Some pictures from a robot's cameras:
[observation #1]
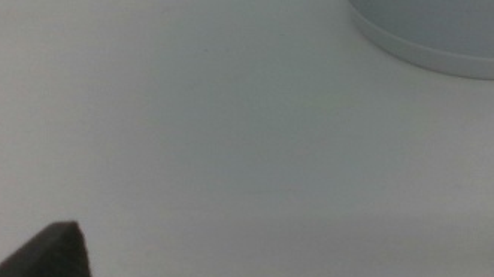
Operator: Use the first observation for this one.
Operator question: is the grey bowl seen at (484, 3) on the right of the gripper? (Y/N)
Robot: Y
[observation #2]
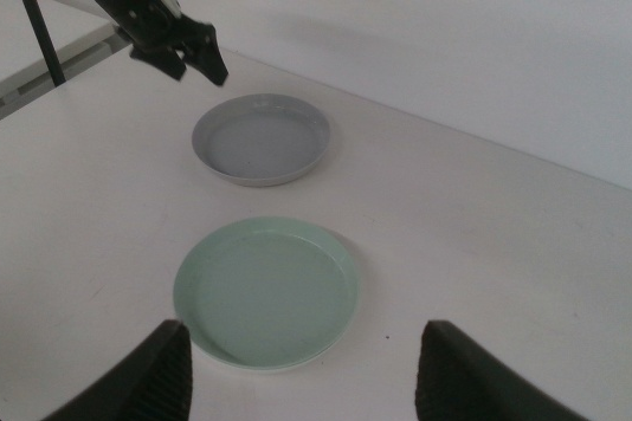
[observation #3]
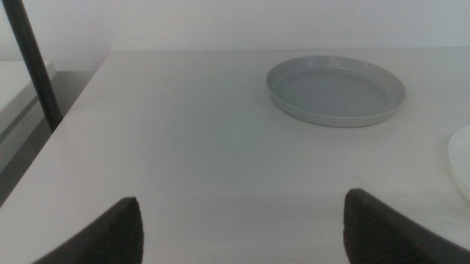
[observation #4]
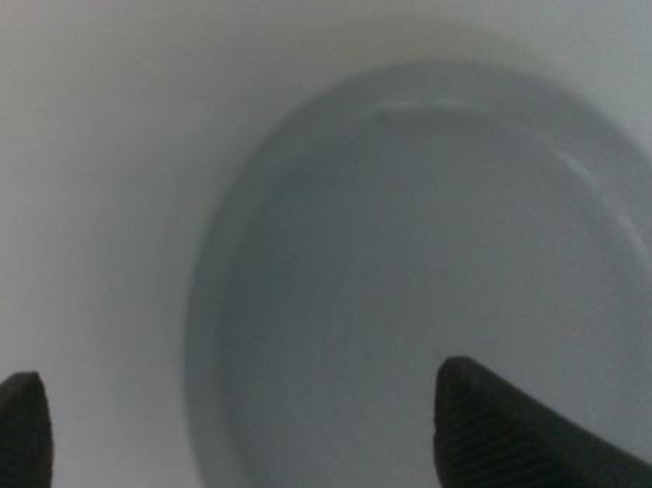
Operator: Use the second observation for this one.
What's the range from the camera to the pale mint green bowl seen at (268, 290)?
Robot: Around 543 millimetres.
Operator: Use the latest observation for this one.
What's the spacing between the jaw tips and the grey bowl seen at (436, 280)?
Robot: About 118 millimetres.
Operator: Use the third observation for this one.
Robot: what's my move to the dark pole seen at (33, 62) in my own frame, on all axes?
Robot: Should be 243 millimetres to the left, 1 millimetre up and 304 millimetres forward.
